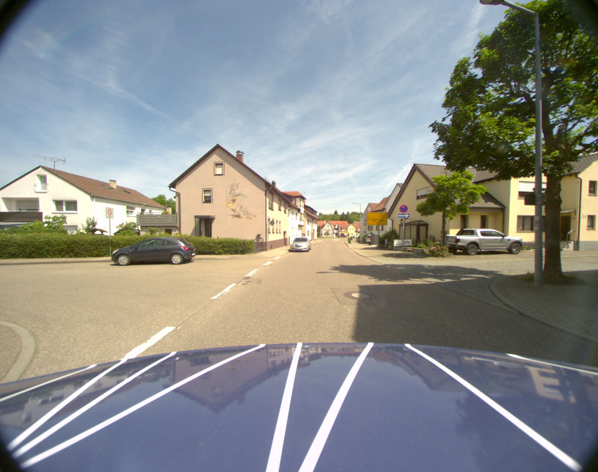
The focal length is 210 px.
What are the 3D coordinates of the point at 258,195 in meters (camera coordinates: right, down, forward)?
(-3.71, -3.86, 18.76)

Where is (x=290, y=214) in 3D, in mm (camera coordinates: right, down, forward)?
(-1668, -3996, 34632)

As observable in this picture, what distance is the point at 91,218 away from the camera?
21.8m

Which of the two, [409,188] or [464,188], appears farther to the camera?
[409,188]

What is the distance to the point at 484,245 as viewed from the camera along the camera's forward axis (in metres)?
14.8

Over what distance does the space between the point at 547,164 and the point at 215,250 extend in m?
16.1

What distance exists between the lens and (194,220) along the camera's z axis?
764 inches

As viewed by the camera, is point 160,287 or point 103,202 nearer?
point 160,287

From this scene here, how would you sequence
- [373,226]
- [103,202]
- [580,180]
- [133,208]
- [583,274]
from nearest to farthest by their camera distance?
1. [583,274]
2. [580,180]
3. [103,202]
4. [133,208]
5. [373,226]

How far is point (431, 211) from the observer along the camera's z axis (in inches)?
618

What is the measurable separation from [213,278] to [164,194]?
59685 mm

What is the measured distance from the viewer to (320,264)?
1057 centimetres

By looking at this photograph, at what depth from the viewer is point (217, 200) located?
62.8 ft

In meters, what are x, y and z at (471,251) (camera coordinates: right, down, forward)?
(11.91, 0.94, 14.60)

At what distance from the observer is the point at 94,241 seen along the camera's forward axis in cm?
1307

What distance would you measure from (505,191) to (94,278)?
26.9m

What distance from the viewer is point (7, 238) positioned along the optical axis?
12.5 meters

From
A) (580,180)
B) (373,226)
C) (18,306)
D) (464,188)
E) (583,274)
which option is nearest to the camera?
(18,306)

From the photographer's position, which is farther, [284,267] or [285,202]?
[285,202]

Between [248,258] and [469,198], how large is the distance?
14443 millimetres

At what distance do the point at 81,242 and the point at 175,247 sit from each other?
7062mm

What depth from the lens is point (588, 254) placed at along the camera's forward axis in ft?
45.3

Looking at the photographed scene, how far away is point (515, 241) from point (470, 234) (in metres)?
3.02
